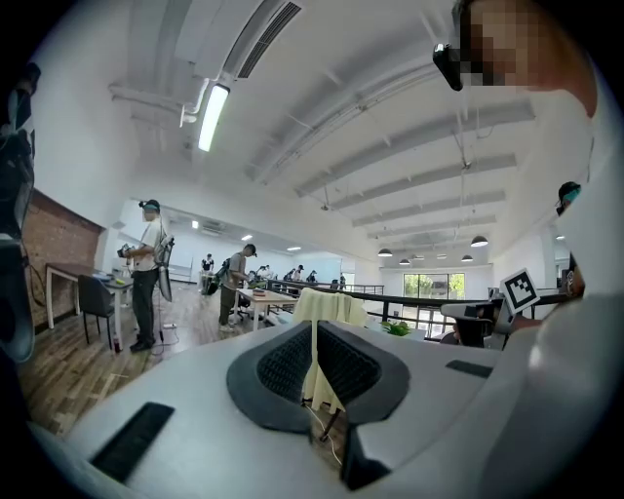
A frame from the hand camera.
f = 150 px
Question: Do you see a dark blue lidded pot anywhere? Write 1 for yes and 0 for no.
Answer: 0

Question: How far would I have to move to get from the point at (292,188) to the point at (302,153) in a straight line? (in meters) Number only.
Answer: 1.80

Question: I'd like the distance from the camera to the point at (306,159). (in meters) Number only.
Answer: 3.03

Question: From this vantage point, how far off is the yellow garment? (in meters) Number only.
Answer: 0.65

